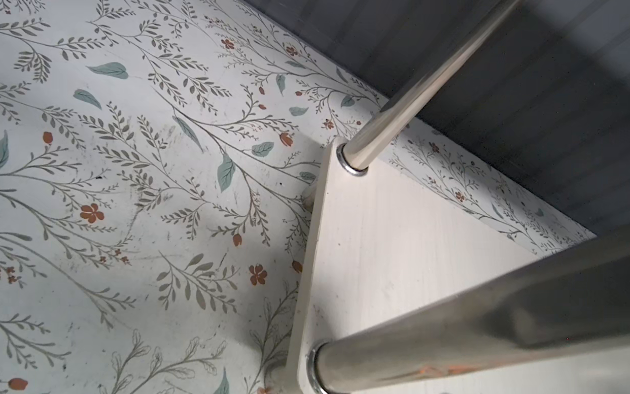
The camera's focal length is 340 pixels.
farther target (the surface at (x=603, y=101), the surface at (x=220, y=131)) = surface at (x=603, y=101)
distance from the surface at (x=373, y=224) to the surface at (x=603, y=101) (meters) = 0.46
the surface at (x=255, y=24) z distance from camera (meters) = 0.44
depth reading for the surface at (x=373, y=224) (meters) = 0.27
